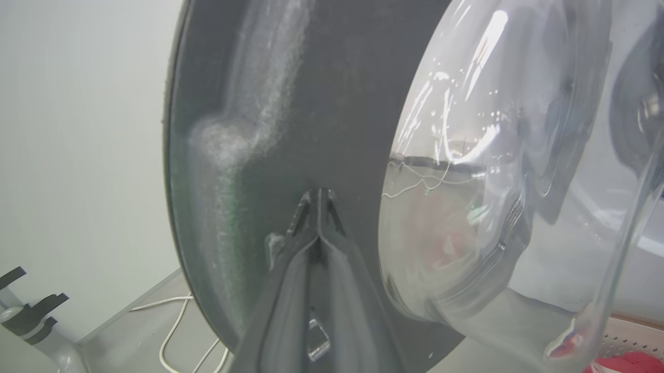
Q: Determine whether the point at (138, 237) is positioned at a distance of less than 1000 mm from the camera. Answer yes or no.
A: yes
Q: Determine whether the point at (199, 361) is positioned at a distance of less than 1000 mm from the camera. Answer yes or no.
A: yes
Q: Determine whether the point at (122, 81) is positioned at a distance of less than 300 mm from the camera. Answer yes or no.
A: no
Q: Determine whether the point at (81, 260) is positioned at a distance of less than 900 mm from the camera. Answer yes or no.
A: yes
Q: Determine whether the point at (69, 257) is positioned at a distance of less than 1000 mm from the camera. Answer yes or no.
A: yes
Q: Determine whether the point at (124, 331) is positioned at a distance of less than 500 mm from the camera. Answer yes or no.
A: no
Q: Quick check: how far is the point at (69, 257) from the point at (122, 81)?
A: 398 mm
